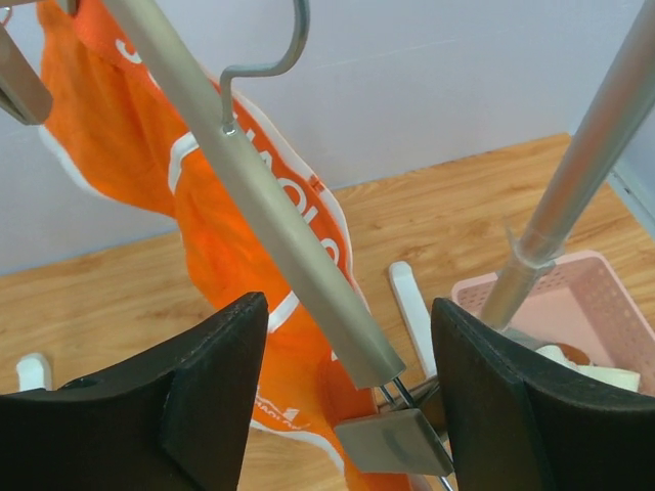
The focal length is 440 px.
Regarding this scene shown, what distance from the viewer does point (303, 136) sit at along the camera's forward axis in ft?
2.010

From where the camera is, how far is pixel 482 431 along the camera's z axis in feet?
0.299

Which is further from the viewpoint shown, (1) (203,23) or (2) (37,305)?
(2) (37,305)

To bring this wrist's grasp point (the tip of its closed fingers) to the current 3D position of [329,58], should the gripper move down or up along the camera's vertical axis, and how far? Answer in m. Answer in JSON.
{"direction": "up", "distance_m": 0.241}

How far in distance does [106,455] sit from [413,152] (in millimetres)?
695

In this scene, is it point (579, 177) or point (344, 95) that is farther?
point (344, 95)

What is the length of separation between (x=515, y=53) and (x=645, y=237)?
0.344m

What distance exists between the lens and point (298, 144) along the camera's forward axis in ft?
2.040

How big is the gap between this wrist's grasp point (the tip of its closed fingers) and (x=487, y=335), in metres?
0.056

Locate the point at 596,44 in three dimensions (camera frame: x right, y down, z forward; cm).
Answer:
(38.8, -29.1, 62.1)

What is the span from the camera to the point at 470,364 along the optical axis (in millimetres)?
100

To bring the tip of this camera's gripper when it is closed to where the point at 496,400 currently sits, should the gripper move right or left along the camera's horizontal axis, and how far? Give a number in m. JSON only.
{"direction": "right", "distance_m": 0.027}

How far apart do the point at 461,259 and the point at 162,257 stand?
17.60 inches

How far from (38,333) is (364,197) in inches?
20.06

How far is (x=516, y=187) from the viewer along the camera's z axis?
0.713m

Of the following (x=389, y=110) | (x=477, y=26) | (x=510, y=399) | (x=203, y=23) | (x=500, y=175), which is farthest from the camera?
(x=500, y=175)

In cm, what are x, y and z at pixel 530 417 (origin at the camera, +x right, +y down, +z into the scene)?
(3.2, 2.7, 6.7)

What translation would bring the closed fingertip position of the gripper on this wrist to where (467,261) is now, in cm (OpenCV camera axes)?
(20.2, 0.3, 49.6)

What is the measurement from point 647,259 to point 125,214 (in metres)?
0.767

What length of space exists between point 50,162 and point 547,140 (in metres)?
0.759

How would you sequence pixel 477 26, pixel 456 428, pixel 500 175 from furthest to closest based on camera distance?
pixel 500 175 → pixel 477 26 → pixel 456 428

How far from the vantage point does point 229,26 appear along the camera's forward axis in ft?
1.515

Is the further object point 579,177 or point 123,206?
point 123,206

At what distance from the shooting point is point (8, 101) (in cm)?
20.6

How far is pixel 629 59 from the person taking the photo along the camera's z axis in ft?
0.464

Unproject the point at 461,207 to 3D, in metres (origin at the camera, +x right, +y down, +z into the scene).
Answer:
(0.213, -0.061, 0.696)

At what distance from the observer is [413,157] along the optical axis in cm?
71.6
